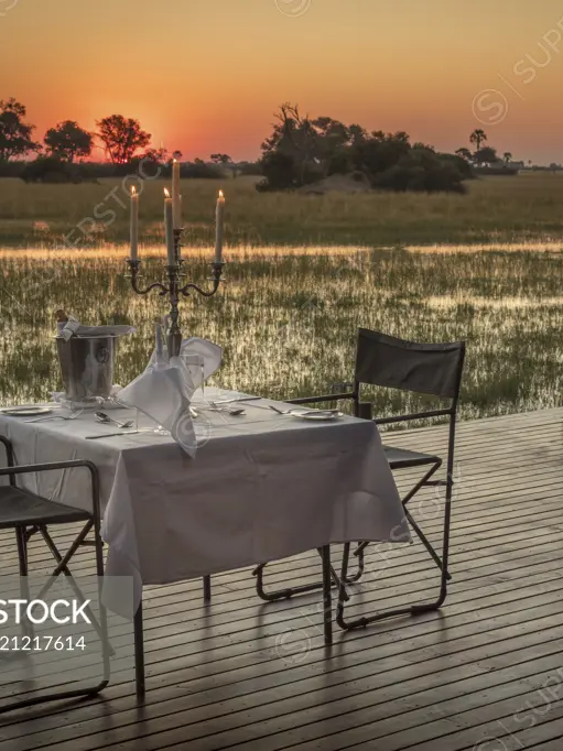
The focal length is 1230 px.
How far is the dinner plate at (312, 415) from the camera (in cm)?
355.9
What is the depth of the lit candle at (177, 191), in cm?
336.3
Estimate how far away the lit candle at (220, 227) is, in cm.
353.6
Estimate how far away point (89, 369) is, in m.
3.71
